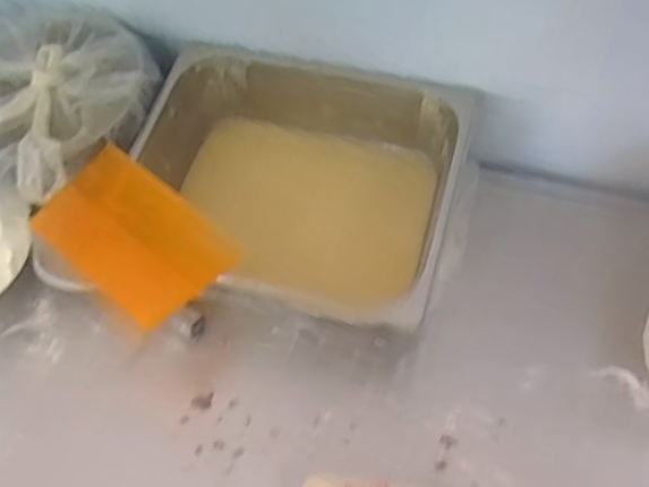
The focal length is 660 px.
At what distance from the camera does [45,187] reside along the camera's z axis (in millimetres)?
635

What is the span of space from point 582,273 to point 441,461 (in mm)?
278

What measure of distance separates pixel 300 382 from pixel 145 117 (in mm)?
313

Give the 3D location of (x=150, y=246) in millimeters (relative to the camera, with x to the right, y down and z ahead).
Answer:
(-177, 3, 668)

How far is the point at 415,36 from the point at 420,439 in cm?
66.9

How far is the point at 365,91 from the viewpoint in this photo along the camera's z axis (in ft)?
2.316

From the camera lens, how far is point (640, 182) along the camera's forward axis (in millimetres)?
724

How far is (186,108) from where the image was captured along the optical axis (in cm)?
71.4

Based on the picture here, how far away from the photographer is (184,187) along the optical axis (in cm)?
73.5

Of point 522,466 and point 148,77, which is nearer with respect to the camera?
point 522,466

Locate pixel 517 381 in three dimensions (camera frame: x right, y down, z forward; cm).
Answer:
(18.5, 13.2, 63.4)

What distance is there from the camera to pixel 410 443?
2.014ft

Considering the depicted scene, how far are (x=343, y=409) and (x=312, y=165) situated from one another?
0.854 ft

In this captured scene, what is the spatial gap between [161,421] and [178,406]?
2.1 cm

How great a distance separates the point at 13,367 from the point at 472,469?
0.467 meters

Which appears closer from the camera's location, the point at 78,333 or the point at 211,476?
the point at 211,476

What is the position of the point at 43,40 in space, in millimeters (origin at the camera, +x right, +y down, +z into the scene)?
(-292, -211, 684)

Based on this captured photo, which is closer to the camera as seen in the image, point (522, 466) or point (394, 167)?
point (522, 466)

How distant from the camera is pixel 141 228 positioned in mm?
659

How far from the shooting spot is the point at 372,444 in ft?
2.017

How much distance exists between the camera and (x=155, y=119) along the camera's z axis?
68.8 cm
